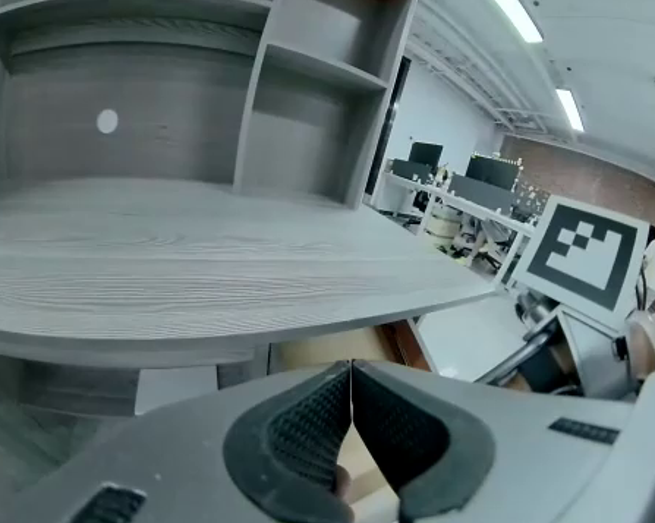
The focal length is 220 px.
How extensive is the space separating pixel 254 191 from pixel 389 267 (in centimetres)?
33.6

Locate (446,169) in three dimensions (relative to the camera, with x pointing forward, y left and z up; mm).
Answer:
(2617, -1601, 1258)

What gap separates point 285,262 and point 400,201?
153.61 inches

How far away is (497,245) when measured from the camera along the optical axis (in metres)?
2.314

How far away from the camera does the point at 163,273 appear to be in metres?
0.155

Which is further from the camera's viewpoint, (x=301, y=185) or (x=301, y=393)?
(x=301, y=185)

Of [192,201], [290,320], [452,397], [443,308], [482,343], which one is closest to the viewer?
[452,397]

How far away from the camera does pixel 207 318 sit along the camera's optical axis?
0.130 metres

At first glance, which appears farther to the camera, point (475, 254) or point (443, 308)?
point (475, 254)

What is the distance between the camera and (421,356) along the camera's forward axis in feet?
0.869

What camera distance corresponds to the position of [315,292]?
18.2 centimetres

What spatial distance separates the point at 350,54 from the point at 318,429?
649 mm

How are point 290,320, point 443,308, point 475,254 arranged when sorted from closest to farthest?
1. point 290,320
2. point 443,308
3. point 475,254

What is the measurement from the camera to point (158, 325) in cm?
11.4

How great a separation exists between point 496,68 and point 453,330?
3510mm

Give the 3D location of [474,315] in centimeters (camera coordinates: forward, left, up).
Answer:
(156.0, -118.2, -45.4)

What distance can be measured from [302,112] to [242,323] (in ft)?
1.623

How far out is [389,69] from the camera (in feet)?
1.189

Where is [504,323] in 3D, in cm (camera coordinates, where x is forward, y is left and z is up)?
(153.2, -150.3, -54.6)

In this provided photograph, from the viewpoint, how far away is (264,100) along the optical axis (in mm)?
410

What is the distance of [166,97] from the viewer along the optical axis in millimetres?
335

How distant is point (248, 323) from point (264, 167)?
441 millimetres

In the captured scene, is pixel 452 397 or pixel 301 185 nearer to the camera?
pixel 452 397
